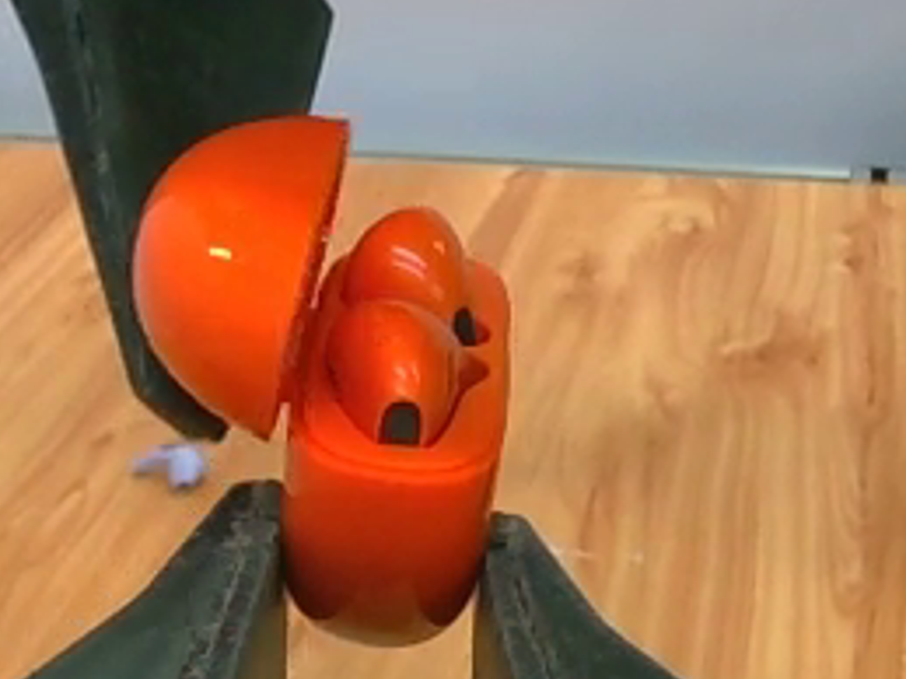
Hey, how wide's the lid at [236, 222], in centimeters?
1.7 cm
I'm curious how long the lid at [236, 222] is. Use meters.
0.027 m
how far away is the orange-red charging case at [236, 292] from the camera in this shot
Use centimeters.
12.0 cm
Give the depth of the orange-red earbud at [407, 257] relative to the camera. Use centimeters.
13.5 cm
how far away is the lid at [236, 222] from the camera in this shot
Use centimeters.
12.2 cm
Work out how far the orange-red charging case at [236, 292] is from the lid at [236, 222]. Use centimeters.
0.6 cm
